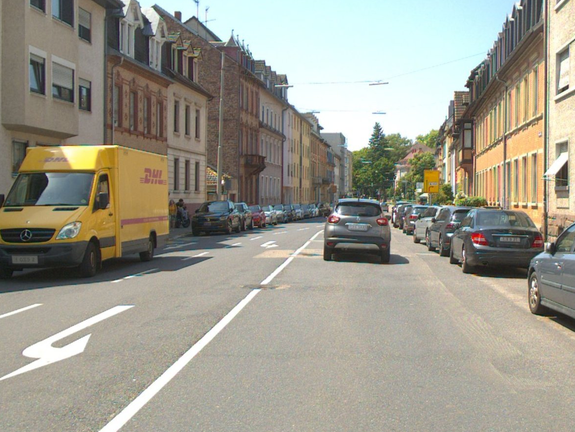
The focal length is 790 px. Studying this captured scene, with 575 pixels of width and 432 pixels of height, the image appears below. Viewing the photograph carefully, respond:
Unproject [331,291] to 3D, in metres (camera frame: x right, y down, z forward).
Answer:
(0.73, 1.20, 13.34)

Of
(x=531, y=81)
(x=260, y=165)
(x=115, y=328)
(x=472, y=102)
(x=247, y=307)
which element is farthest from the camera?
(x=260, y=165)

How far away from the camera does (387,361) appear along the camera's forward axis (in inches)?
307

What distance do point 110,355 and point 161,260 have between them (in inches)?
507

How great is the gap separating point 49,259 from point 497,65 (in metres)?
32.5

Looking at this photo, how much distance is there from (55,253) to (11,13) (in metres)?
14.1

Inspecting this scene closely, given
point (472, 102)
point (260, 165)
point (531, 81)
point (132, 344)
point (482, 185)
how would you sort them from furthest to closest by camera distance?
point (260, 165)
point (472, 102)
point (482, 185)
point (531, 81)
point (132, 344)

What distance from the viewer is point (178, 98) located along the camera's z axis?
4772 centimetres

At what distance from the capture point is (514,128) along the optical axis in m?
36.0

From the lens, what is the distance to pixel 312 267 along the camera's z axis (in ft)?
58.9

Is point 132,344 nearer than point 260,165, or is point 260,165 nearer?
point 132,344

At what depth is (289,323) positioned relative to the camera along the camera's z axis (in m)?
9.97

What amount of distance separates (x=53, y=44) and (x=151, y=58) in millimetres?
13244

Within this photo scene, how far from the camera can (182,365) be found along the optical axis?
758cm

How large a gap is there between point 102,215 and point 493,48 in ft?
108

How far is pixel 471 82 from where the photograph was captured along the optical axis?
6449 cm

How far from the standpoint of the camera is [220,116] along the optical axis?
5668 centimetres

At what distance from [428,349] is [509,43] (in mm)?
32493

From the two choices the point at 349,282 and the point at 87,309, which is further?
the point at 349,282

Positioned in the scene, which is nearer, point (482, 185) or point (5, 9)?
point (5, 9)

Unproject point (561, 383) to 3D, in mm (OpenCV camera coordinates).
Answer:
(2346, 1368, 6651)

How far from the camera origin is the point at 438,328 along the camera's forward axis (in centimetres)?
969

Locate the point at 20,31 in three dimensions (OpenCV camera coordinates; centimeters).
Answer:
(-885, -586, 2731)
